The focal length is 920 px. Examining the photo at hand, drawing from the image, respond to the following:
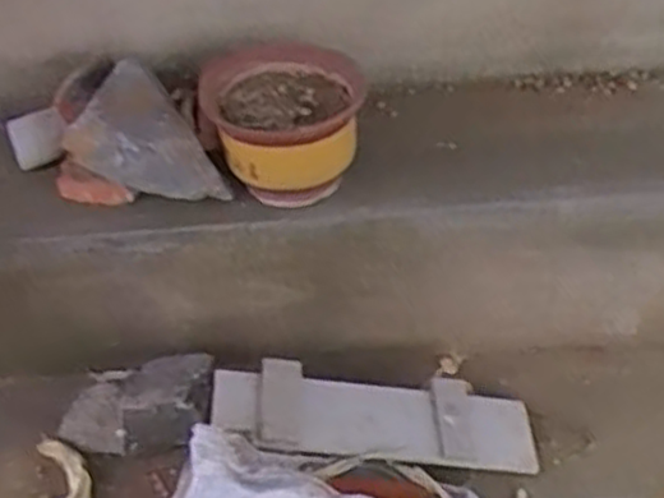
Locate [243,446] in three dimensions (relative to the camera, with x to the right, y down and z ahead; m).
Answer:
(-0.105, 0.234, 1.091)

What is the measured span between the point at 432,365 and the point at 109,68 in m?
0.589

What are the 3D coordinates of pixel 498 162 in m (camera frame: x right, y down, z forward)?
(0.229, -0.119, 1.272)

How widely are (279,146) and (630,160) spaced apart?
48.7 cm

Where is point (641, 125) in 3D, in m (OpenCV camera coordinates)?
(0.420, -0.167, 1.256)

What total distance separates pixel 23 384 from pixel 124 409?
0.241 metres

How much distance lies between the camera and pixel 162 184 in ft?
3.780

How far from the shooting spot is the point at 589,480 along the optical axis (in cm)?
118.0

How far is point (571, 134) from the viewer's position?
1.274m

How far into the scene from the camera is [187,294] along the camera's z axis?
124.0 cm

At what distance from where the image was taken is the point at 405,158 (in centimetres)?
129.1

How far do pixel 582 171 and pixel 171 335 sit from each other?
60.5 centimetres

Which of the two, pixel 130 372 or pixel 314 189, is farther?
pixel 130 372

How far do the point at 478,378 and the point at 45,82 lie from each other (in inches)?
29.39

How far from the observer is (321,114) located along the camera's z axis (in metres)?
1.137

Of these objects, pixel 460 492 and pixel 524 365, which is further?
pixel 524 365

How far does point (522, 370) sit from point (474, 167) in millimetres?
294

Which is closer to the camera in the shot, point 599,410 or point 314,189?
point 314,189

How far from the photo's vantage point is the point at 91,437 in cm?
121.0

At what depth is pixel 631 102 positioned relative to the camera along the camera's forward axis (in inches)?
50.63

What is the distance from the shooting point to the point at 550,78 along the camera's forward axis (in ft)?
4.373
